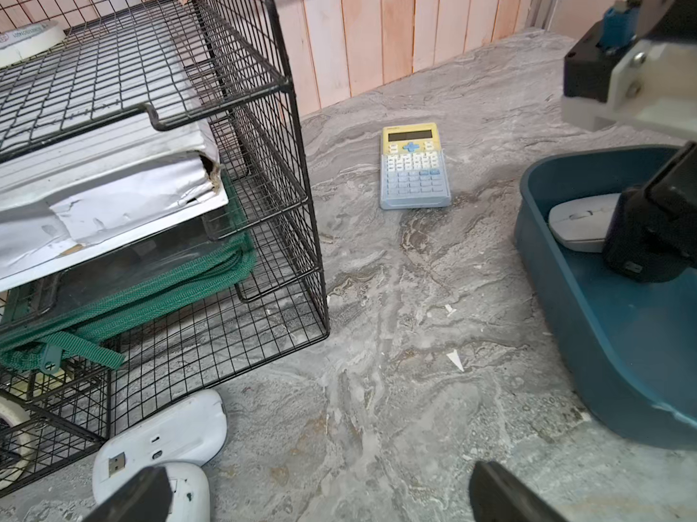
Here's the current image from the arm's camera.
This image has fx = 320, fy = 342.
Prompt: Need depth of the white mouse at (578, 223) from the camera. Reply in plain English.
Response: From the viewpoint of this photo, the white mouse at (578, 223) is 12.1 inches away.

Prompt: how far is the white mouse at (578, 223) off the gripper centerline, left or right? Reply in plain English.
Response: Measured sideways from the fingers, the position of the white mouse at (578, 223) is 9.8 inches to the right.

